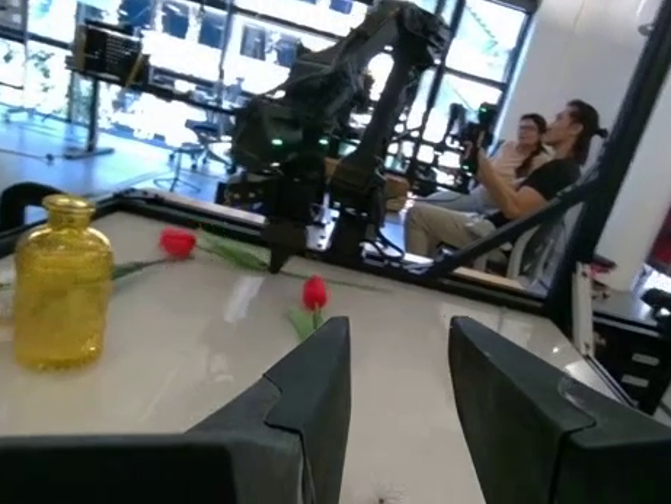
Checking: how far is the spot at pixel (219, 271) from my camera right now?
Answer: 637 mm.
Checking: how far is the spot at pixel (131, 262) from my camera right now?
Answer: 589 mm.
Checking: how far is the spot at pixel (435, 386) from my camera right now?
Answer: 492 mm.
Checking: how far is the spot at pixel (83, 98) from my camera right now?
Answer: 4173 mm.
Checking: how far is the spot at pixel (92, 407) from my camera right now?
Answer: 348 mm.
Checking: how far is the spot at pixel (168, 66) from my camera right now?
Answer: 3943 mm.
